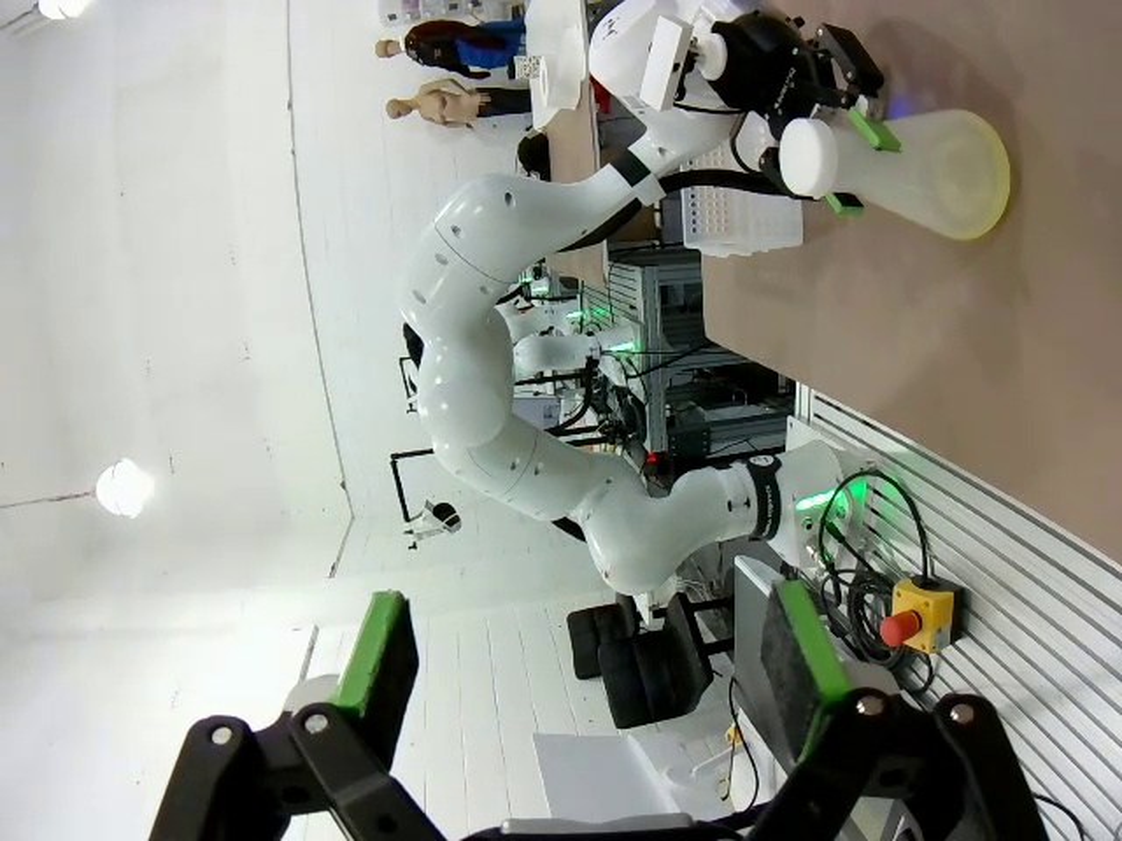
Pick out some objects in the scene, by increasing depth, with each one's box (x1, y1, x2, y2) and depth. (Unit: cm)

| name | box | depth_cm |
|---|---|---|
| yellow emergency stop box | [892, 576, 964, 654] | 62.6 |
| white plastic basket | [682, 142, 803, 258] | 84.2 |
| black office chair | [598, 594, 733, 729] | 256.3 |
| black office chair | [566, 596, 640, 680] | 297.2 |
| mannequin | [386, 79, 531, 128] | 345.2 |

